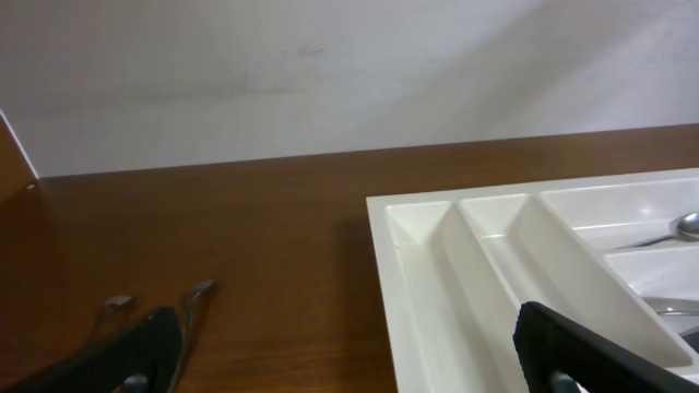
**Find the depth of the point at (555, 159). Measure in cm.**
53.4 cm

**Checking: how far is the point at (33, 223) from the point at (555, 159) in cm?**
76.1 cm

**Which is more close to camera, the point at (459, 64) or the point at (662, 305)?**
the point at (662, 305)

